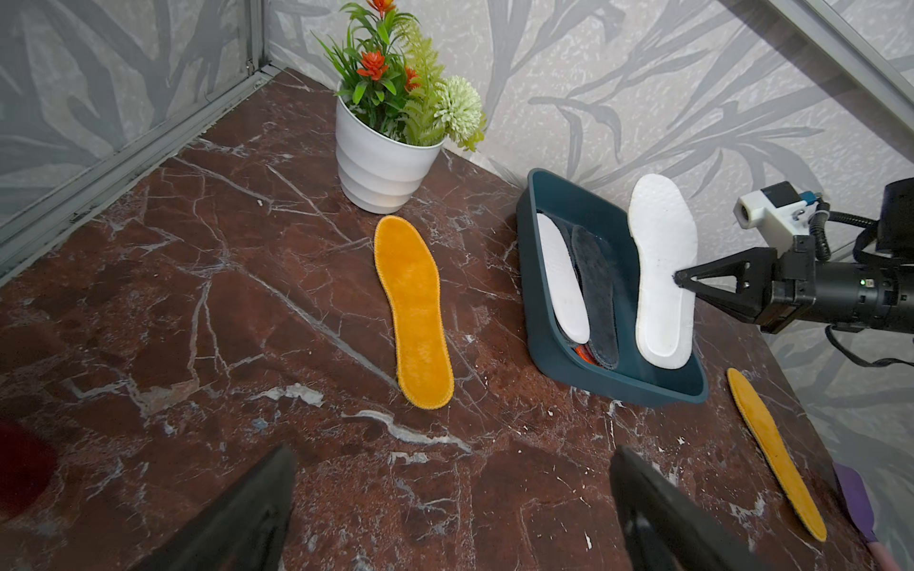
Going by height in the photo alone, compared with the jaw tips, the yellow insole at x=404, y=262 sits higher.
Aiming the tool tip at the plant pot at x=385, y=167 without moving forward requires 8 cm left and 4 cm up.
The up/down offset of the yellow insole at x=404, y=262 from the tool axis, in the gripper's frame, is 7 cm down.
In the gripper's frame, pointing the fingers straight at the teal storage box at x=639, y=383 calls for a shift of 20 cm right and 16 cm down.
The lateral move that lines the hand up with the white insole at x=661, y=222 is 25 cm right.
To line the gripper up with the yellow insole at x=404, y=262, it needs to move 6 cm left.
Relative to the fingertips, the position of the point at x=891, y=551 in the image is lower.
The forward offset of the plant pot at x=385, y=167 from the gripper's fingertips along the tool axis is 31 cm.
